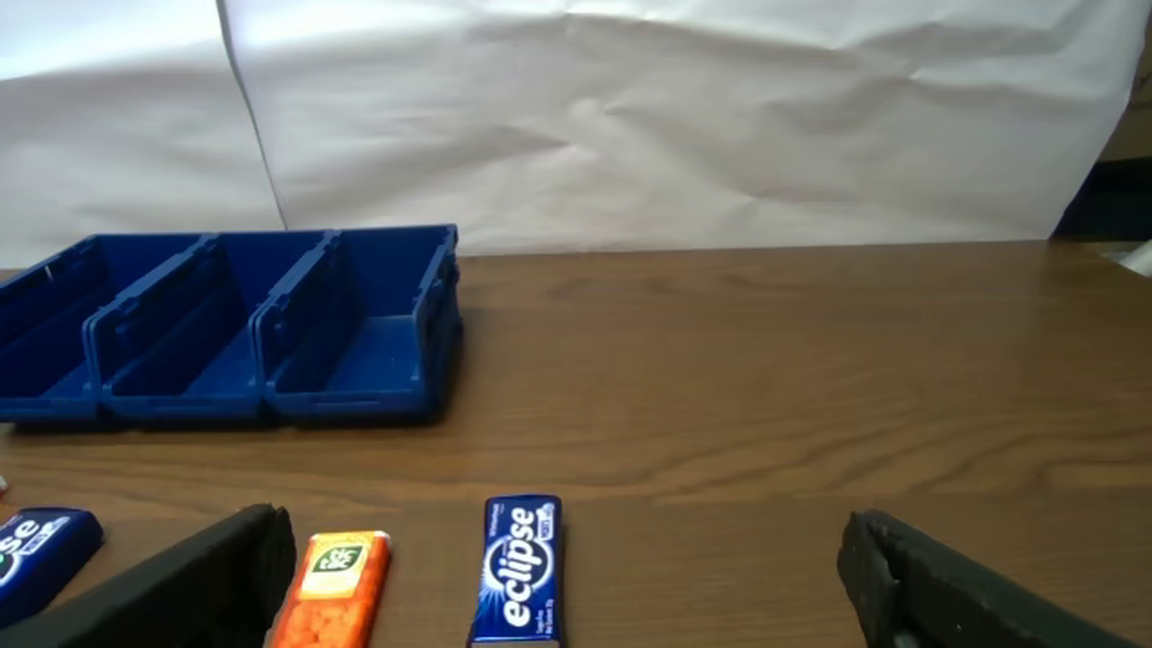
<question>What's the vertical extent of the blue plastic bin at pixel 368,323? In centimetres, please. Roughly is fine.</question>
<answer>8 centimeters</answer>
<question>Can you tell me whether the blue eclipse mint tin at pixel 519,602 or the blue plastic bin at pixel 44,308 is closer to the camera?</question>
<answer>the blue eclipse mint tin</answer>
